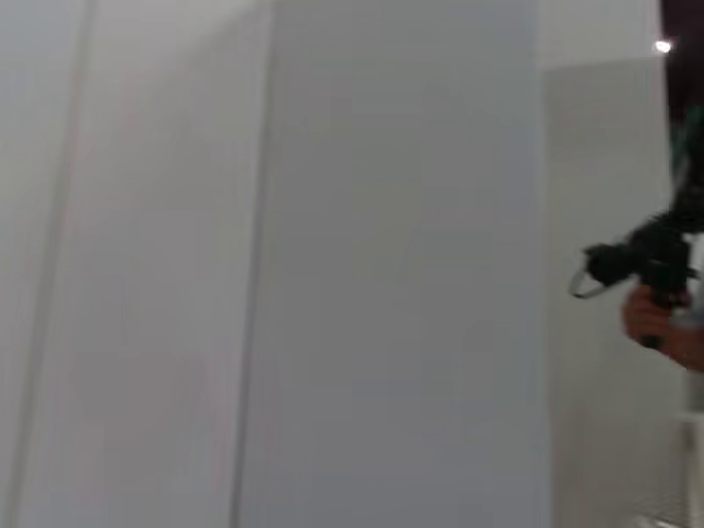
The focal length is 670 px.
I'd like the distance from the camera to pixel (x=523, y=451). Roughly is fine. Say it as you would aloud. Eighty-three centimetres.
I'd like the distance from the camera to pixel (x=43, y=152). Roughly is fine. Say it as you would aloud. Fifty-two centimetres.
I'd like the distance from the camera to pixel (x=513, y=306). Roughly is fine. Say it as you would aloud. Eighty-seven centimetres.
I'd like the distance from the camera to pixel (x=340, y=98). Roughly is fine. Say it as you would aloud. Ninety-eight centimetres.
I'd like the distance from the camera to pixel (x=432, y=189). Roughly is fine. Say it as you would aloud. Ninety-two centimetres.
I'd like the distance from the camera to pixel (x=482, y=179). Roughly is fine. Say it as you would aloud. Ninety-two centimetres.
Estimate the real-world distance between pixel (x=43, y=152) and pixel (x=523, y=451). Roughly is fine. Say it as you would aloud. Sixty-three centimetres.
